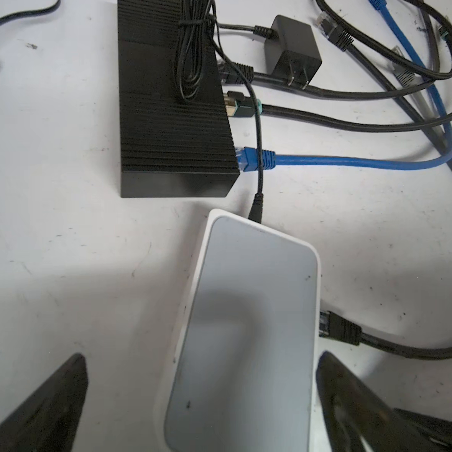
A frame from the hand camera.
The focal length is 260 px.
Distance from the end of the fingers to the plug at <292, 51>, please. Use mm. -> 214 millimeters.
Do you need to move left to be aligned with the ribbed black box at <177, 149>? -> Yes.
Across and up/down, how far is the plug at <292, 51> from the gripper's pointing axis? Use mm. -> Right by 75 millimeters, up by 104 millimeters.
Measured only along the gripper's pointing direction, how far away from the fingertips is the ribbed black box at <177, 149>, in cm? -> 8.2 centimeters.
